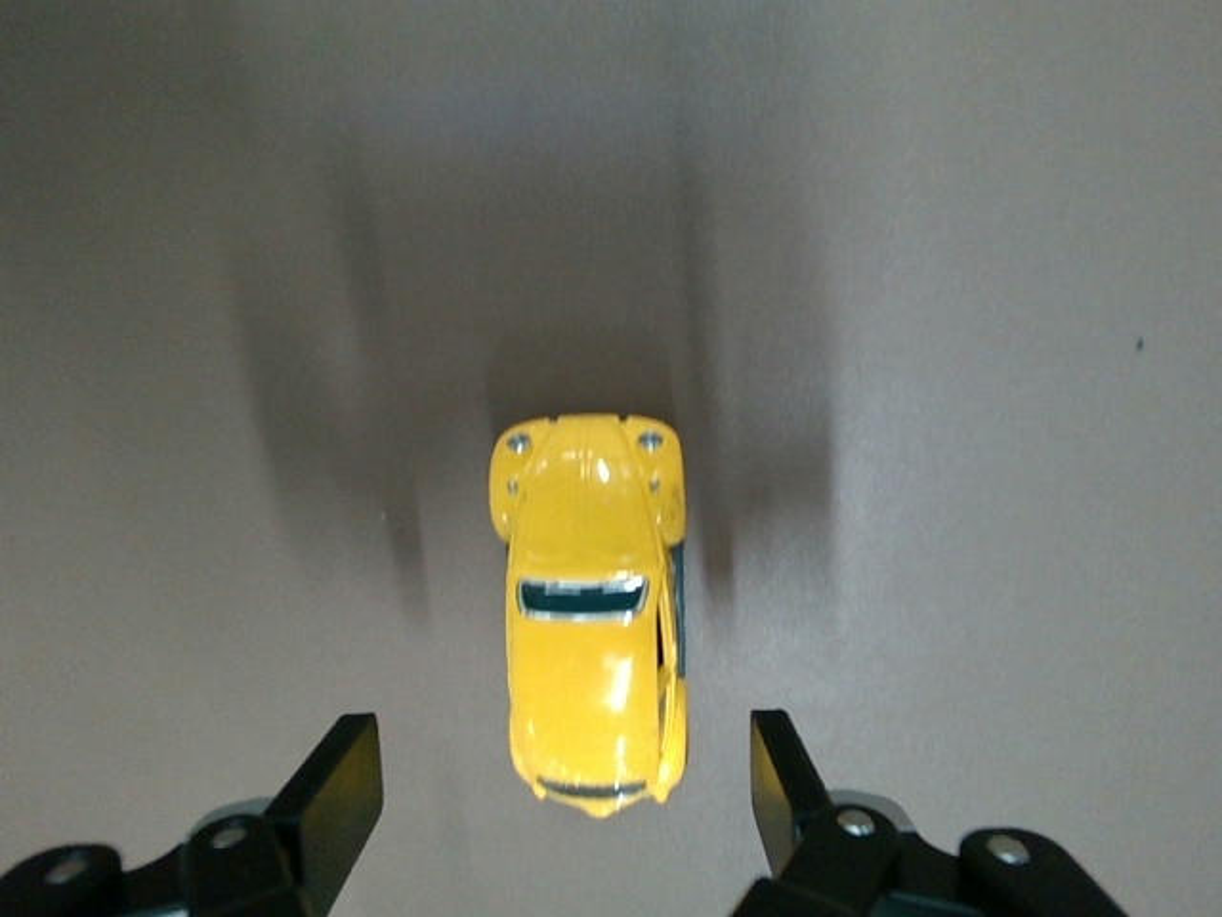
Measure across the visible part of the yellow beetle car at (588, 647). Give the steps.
Real span ~ 9.3 cm
Endpoints: (586, 415), (590, 814)
Span in the image = sqrt((590 - 586)**2 + (814 - 415)**2) = 399 px
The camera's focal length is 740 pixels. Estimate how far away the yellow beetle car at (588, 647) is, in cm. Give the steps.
Distance from the camera = focal length * real span / span in the image = 740 * 9.3 / 399 = 17.2 cm
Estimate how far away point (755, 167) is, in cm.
17.0
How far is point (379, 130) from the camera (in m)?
0.175
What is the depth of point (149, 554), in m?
0.202
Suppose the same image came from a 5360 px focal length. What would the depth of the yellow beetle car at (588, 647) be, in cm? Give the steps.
Distance from the camera = focal length * real span / span in the image = 5360 * 9.3 / 399 = 124.9 cm
